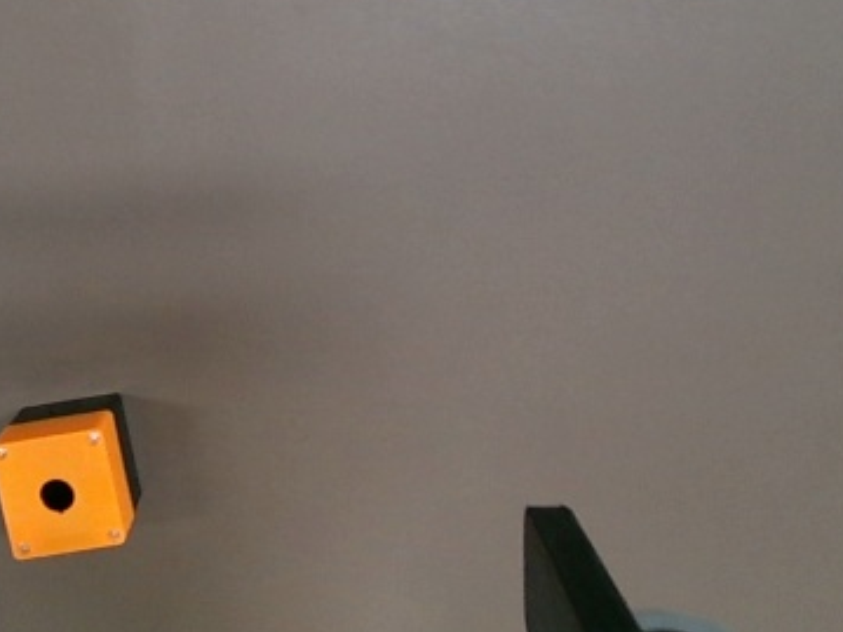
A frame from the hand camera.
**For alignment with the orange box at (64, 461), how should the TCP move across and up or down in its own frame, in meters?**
Go 0.143 meters left and 0.152 meters down.

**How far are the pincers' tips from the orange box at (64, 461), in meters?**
It's 0.438 meters.

